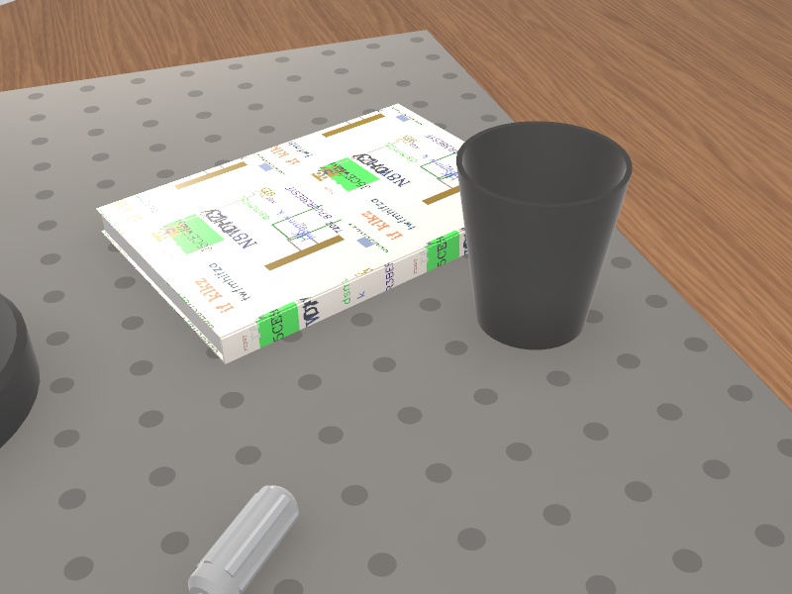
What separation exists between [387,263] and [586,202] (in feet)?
0.461

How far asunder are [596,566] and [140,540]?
19.5cm

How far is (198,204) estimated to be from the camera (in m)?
0.610

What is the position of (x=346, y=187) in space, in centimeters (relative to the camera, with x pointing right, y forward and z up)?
(-3.1, 62.3, 7.0)

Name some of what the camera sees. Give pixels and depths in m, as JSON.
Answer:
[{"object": "book", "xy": [297, 229], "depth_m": 0.585}]

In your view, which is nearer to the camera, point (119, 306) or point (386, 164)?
point (119, 306)

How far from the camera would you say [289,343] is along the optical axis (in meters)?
0.528

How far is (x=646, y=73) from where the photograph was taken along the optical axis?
9.267 feet

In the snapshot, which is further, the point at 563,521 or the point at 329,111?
the point at 329,111

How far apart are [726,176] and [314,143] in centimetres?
189.0

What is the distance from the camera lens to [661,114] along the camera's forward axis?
2617 mm

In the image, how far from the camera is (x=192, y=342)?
53.0 centimetres

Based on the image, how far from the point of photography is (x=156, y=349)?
1.722 ft

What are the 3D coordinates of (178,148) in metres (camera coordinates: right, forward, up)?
(-0.157, 0.707, 0.108)

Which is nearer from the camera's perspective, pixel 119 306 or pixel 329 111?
pixel 119 306

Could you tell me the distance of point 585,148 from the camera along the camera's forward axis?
514 millimetres

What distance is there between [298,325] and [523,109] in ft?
7.288

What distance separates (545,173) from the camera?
530 millimetres
